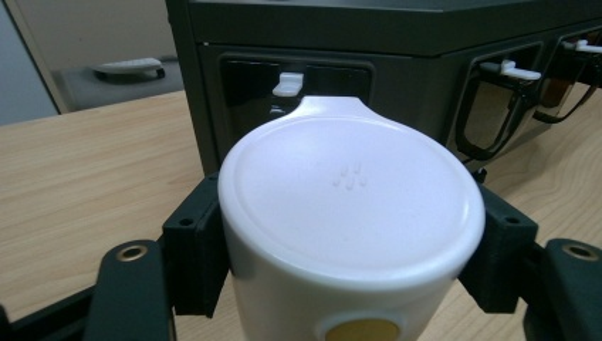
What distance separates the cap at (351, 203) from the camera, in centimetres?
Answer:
~6.9 cm
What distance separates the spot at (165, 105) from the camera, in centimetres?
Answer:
~40.5 cm
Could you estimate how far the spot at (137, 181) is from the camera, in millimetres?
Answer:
~281 mm
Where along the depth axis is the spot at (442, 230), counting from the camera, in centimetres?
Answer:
~6.5 cm
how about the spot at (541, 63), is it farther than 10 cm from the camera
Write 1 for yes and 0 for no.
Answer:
1
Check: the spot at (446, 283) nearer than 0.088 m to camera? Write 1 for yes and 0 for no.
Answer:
1
